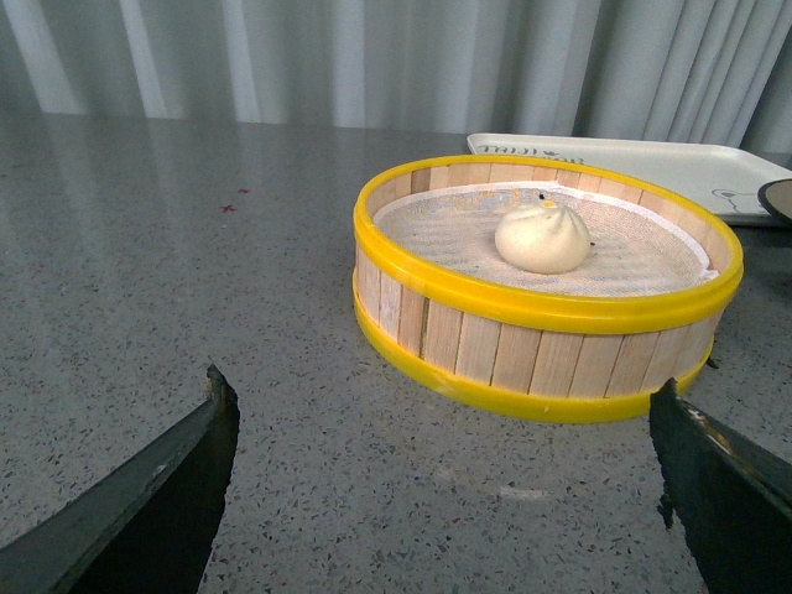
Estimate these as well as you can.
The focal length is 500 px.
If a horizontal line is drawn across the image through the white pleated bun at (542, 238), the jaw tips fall below it.
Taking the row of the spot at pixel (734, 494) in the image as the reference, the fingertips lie above it.
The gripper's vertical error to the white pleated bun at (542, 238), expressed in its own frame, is 1.6 inches down.
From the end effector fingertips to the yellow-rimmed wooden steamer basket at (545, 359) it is 5.0 inches.
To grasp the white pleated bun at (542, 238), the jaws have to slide right.
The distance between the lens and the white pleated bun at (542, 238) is 11.4 inches.
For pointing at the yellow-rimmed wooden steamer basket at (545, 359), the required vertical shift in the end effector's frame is down.
